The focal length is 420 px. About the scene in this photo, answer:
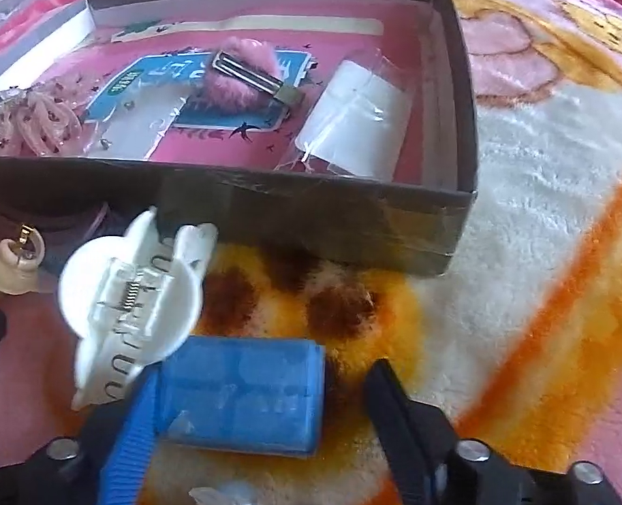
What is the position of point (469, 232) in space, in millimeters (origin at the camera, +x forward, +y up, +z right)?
(153, 8, 61)

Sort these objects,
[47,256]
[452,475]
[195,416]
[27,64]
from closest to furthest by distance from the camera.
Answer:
[452,475] < [195,416] < [47,256] < [27,64]

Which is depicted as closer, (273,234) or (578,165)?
(273,234)

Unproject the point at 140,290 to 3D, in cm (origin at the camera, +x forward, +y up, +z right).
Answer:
(10.9, -1.1, -4.7)

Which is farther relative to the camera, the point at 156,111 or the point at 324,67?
the point at 324,67

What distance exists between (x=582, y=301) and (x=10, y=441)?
20.9 centimetres

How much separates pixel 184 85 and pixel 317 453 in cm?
18.1

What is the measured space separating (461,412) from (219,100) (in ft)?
0.543

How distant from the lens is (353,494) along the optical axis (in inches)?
4.05

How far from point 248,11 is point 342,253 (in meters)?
0.242

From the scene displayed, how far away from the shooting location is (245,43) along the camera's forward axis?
7.11 inches

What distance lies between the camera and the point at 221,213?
0.450ft

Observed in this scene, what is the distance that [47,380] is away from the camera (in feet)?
0.396

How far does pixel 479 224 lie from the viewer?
6.10 inches

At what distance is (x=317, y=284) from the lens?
0.463 ft

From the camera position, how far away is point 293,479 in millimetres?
107

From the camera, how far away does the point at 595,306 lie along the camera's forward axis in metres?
0.125

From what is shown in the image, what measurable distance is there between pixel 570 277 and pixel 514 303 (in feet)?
0.092

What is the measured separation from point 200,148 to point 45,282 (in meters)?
0.093

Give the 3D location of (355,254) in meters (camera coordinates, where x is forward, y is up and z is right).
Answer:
(0.140, -0.001, 0.015)

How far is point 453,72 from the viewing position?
7.12 inches

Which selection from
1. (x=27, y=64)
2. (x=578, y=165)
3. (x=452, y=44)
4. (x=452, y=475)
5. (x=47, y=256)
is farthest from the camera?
(x=27, y=64)

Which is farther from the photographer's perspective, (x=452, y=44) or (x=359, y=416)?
(x=452, y=44)
